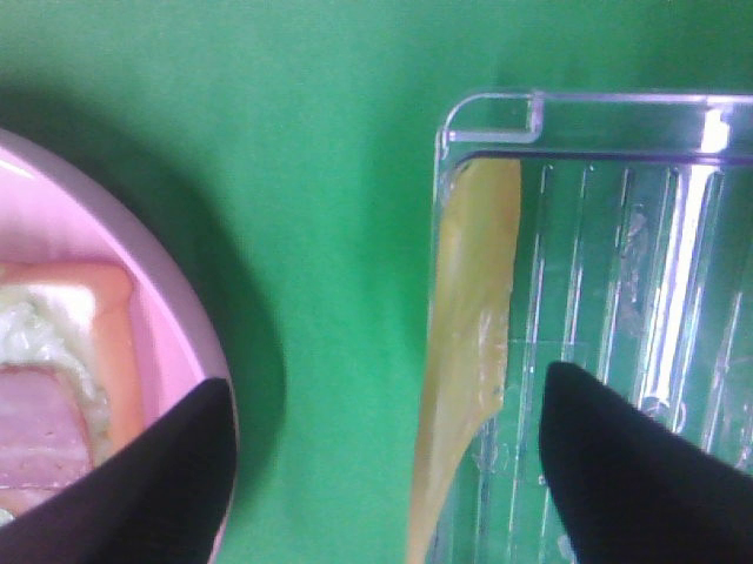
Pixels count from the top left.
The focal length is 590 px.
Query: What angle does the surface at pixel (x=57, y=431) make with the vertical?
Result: 79°
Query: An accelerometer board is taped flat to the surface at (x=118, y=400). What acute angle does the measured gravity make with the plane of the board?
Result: 15°
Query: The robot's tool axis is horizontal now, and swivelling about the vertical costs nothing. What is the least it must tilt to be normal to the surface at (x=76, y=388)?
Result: 50°
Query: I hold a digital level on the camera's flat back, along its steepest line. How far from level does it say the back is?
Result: 22°
